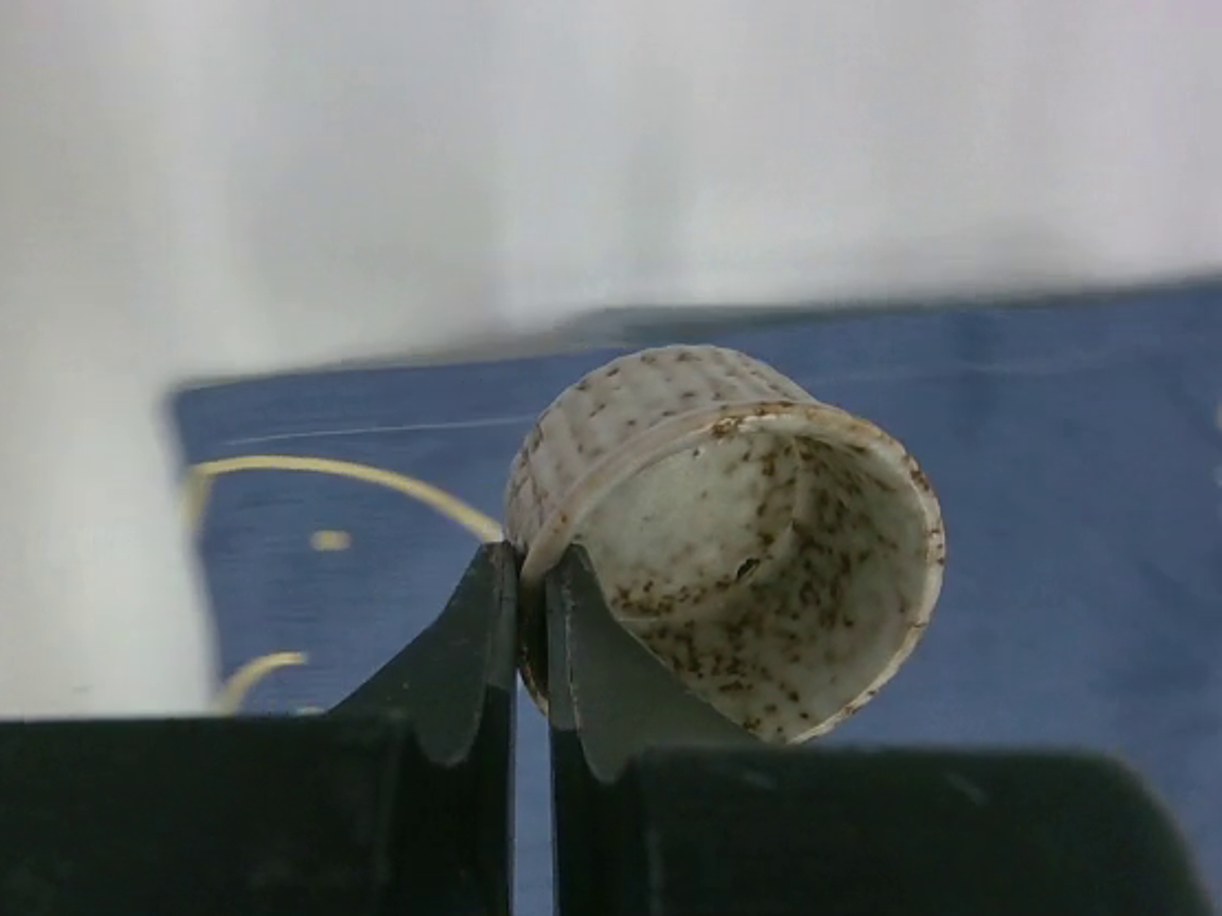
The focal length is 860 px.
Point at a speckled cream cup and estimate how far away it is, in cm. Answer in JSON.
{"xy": [738, 531], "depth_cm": 16.6}
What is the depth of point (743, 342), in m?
0.276
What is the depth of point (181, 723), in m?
0.034
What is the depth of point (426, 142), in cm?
24.7
